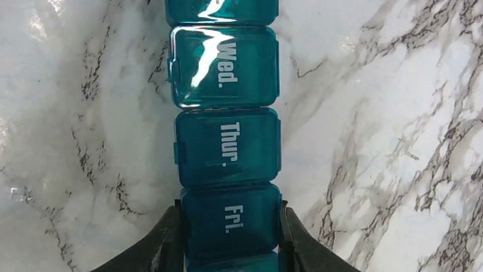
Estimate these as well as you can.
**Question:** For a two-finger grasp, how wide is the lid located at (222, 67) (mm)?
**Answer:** 27 mm

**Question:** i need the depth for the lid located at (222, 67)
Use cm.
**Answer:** 12.4 cm

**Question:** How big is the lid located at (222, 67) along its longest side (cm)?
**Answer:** 3.9 cm

